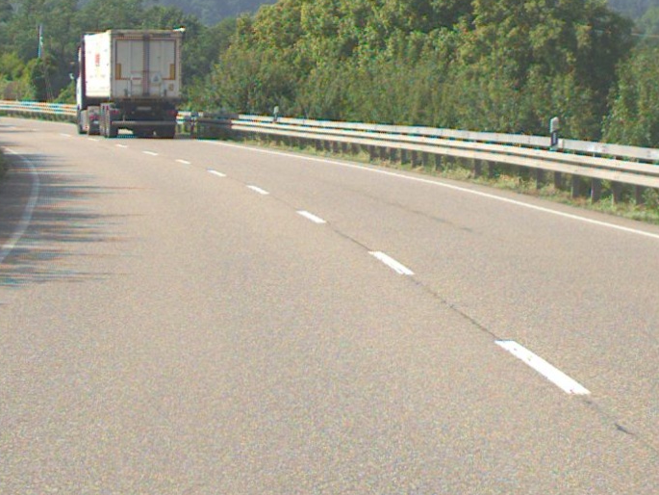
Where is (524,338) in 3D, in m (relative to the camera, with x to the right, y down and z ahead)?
(1.23, 0.57, 20.76)

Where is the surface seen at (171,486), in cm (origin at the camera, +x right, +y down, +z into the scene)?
(-62, 94, 1300)

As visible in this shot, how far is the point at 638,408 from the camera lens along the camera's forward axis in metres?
16.2

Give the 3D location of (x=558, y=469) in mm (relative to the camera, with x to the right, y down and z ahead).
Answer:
(939, 903, 13579)

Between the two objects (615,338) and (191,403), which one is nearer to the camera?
(191,403)

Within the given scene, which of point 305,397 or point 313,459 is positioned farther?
point 305,397

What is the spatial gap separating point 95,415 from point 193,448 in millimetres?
1646

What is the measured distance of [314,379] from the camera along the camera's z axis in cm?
1780

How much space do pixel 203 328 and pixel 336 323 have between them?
113cm

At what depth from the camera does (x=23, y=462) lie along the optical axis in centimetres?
1379

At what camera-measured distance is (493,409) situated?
16126 mm

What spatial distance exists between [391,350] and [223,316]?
317 centimetres

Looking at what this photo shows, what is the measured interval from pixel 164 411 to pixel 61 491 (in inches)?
129

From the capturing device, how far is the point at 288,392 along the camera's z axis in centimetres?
1707

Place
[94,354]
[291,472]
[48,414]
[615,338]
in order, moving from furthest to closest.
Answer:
[615,338] → [94,354] → [48,414] → [291,472]

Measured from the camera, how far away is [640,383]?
1769 centimetres

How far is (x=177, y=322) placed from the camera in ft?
73.2

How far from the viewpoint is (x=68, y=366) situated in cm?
1856

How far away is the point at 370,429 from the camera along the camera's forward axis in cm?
1521

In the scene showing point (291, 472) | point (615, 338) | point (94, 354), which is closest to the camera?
point (291, 472)

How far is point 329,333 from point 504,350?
1.76 m

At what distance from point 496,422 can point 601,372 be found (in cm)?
279

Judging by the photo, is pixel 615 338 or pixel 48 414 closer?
pixel 48 414
